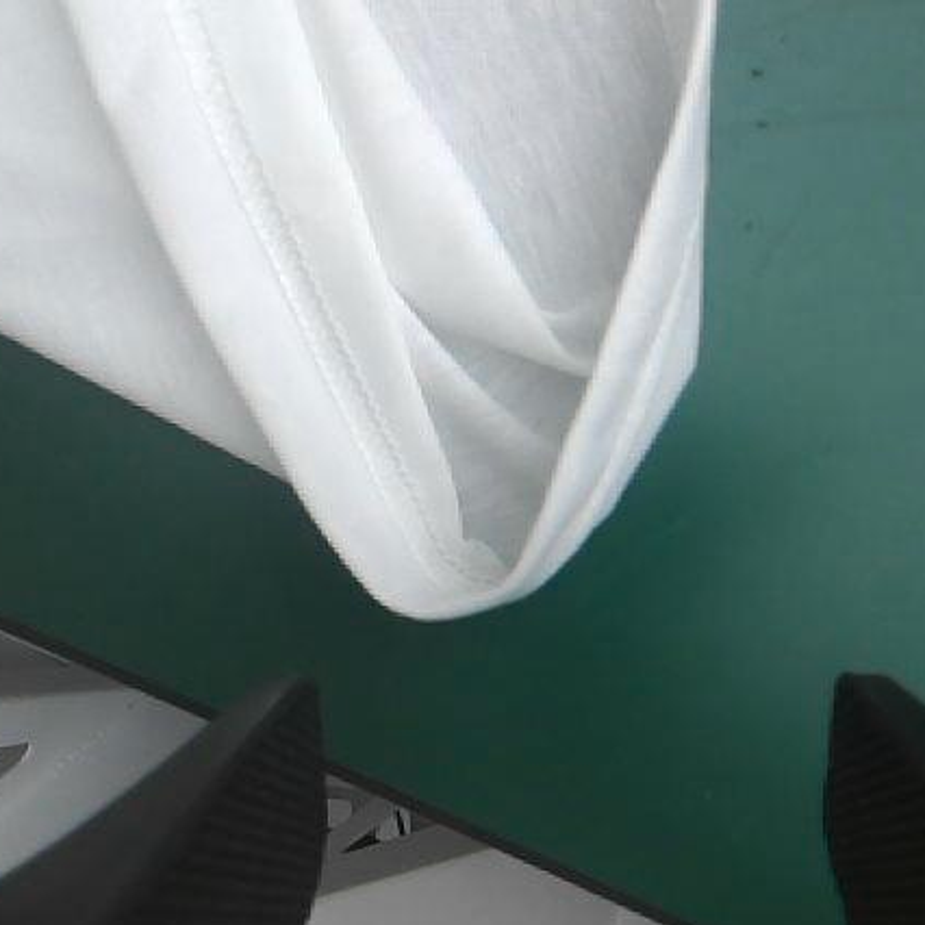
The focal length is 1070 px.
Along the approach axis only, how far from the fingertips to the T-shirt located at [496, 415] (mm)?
73

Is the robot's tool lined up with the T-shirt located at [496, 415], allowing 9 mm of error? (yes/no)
No

